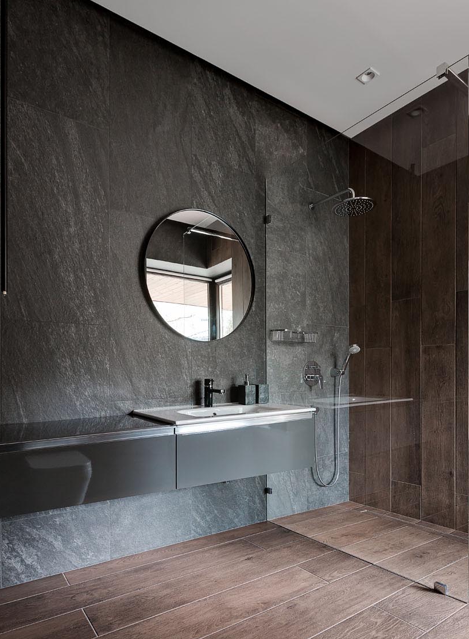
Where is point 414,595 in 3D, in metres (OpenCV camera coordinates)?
(0.82, 1.25, 2.00)

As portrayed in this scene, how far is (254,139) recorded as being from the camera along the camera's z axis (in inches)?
124

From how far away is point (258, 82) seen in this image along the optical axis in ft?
10.1

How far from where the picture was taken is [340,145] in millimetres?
2694

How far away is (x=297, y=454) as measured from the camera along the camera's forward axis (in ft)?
8.38

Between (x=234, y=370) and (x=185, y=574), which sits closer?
(x=185, y=574)

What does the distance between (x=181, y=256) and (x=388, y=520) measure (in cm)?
187

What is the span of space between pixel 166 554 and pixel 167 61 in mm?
2806

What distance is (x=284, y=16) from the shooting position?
2.51 m

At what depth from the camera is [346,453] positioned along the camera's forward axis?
2.59m

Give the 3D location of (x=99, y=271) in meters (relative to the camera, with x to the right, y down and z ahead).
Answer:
(-0.71, -0.25, 2.38)

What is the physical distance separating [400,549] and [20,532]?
72.8 inches

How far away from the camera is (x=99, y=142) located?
2427 mm

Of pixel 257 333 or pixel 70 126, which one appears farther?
pixel 257 333

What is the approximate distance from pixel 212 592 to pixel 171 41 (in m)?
2.96

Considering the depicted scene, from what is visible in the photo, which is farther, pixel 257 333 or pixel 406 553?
pixel 257 333

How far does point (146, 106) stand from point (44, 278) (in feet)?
3.84

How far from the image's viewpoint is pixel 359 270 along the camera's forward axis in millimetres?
2574

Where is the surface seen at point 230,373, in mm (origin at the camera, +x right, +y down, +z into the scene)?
(-27, 346, 2879)

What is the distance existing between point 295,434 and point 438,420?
2.49 feet

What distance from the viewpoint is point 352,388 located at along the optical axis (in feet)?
8.47
